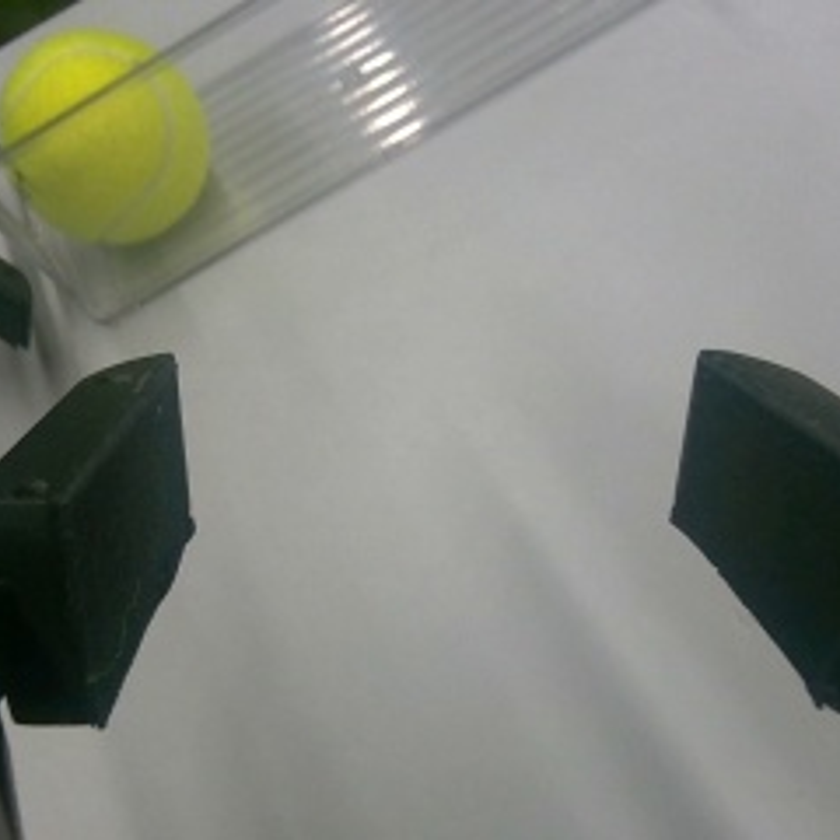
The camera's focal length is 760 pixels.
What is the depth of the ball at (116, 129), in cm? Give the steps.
True size ≈ 5.8 cm
Endpoints: (23, 181), (191, 88)
Apparent size = √((191 - 23)² + (181 - 88)²) = 192 px
Distance = focal length · true size / apparent size = 760 · 5.8 / 192 = 23.0 cm
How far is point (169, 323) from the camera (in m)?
0.262
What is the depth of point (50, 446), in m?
0.078
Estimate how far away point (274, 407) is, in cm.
23.4
